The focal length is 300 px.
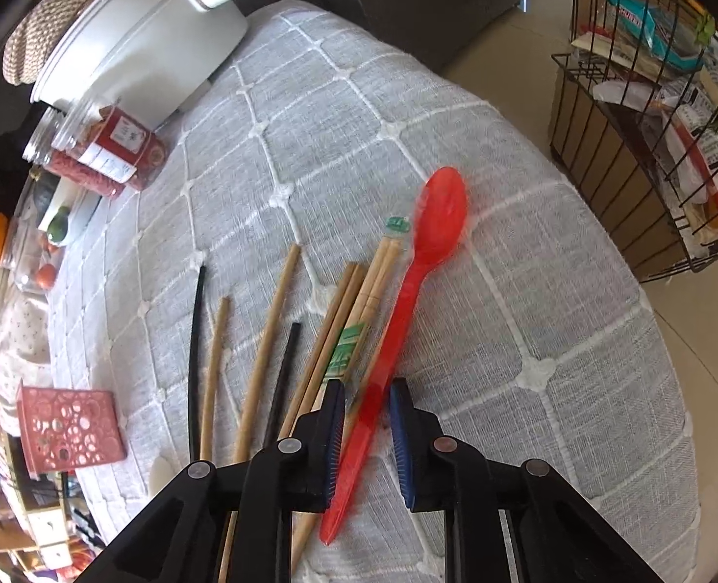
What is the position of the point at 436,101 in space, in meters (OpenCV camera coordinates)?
(0.043, -0.110, 0.144)

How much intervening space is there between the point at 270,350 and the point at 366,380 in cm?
5.2

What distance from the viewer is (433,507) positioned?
0.06 metres

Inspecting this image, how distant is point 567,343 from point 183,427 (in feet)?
0.72

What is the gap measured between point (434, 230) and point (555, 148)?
0.44 meters

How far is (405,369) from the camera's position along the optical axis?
0.12 metres

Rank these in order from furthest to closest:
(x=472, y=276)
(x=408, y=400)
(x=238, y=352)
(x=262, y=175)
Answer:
(x=262, y=175) > (x=238, y=352) > (x=472, y=276) > (x=408, y=400)

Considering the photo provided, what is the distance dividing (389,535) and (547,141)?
1.919 ft

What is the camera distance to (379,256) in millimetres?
135

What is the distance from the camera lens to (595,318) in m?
0.10

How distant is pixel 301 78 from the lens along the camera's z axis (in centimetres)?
18.5

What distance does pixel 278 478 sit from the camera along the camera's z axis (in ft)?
0.20

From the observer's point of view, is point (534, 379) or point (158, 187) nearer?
point (534, 379)

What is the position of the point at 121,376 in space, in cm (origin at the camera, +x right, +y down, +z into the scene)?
(-20.3, 6.8, 19.1)

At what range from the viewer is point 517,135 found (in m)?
0.13

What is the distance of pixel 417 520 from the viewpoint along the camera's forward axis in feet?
0.34

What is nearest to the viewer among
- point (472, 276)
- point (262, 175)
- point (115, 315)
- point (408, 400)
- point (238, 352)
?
point (408, 400)

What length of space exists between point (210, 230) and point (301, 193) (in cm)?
7.0

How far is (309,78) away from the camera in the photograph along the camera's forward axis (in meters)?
0.18

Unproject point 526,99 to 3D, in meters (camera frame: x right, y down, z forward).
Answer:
(0.323, -0.388, 0.439)

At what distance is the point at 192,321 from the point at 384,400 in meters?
0.12

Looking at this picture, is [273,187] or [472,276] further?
[273,187]
